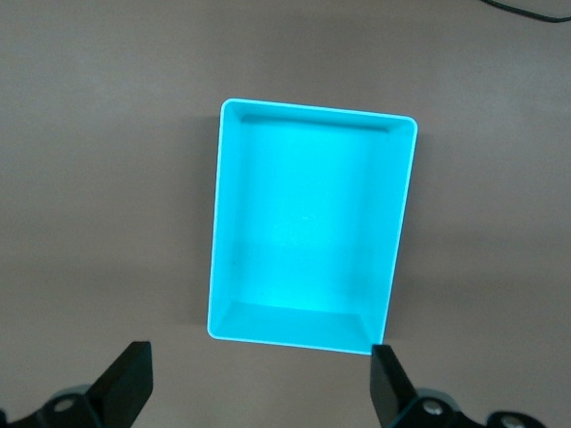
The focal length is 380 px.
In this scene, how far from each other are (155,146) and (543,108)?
574mm

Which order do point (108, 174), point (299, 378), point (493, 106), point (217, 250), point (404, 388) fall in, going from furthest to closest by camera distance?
point (299, 378), point (108, 174), point (493, 106), point (217, 250), point (404, 388)

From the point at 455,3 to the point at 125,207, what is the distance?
56.7 centimetres

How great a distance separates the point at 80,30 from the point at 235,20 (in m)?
0.225

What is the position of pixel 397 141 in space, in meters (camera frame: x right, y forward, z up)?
(0.148, 0.492, 0.096)

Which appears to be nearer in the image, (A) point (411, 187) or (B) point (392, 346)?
(A) point (411, 187)

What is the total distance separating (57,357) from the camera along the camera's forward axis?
634 millimetres

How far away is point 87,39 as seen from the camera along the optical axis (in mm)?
541

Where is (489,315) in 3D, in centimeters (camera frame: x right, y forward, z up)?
(32.6, 59.0, -16.3)

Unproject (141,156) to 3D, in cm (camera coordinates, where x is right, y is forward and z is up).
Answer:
(-21.9, 56.9, 8.7)

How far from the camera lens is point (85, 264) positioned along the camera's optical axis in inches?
23.74

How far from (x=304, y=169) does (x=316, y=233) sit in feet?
0.326

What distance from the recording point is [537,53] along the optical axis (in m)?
0.522

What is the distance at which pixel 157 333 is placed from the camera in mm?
620

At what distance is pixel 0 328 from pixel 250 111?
55.9 cm

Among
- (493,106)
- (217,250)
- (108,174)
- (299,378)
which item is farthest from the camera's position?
(299,378)

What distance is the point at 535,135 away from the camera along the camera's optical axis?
541mm

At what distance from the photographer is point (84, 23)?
1.765ft

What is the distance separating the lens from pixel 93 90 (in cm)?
55.4

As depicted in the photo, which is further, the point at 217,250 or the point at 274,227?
the point at 274,227

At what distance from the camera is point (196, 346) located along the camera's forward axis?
0.621 meters

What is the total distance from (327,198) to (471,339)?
33.2 centimetres

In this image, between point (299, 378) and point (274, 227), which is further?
point (299, 378)
